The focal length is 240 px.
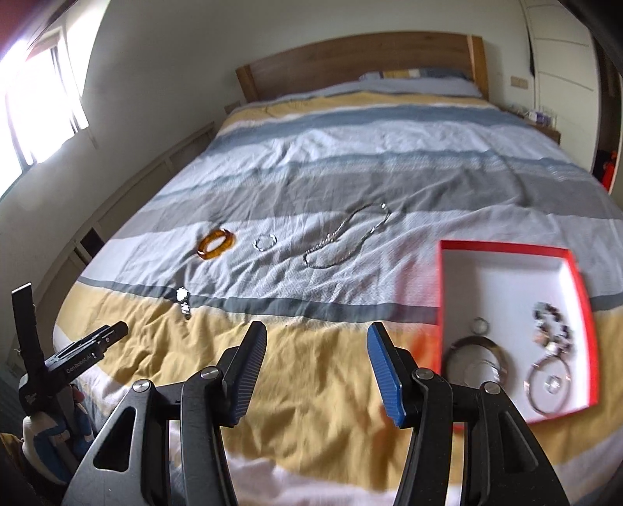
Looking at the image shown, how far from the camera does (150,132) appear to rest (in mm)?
1217

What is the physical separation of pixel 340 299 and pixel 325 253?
3.35 inches

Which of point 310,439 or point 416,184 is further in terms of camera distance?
point 416,184

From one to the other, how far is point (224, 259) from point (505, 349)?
0.428 meters

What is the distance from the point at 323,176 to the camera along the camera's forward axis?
0.510 m

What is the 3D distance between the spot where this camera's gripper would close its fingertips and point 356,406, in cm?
11.9

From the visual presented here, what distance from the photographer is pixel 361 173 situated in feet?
1.595

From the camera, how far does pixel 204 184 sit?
0.708m

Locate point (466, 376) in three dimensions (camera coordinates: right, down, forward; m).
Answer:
(0.148, 0.110, 0.185)

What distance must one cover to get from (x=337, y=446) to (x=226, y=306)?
234 millimetres

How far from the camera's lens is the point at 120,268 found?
0.480 m

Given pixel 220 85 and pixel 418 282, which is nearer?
pixel 418 282

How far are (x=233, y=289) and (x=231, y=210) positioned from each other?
0.798ft

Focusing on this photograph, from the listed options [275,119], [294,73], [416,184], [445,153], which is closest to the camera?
[416,184]

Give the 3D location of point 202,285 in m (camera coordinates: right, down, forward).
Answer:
(-0.189, 0.034, 0.364)

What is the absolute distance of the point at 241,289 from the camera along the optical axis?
33.4cm

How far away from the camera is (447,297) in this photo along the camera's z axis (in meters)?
0.247

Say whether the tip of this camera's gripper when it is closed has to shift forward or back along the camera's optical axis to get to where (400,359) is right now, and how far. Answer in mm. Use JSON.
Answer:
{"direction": "back", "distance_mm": 44}

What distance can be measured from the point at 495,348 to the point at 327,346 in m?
0.185

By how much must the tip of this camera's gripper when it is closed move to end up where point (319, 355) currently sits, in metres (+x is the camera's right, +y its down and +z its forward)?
(0.001, 0.059, 0.112)

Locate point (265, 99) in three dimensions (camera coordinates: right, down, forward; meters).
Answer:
(-0.402, -1.302, 1.521)

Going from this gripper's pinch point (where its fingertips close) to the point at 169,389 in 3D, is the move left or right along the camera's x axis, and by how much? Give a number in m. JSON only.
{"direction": "left", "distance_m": 0.056}

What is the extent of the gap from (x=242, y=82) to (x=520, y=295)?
209.9cm

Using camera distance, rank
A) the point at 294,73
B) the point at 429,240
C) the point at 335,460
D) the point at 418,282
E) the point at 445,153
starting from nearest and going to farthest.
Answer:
the point at 335,460 < the point at 418,282 < the point at 429,240 < the point at 445,153 < the point at 294,73

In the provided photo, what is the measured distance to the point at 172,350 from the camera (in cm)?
28.1

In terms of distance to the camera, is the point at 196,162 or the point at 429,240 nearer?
the point at 429,240

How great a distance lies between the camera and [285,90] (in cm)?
144.9
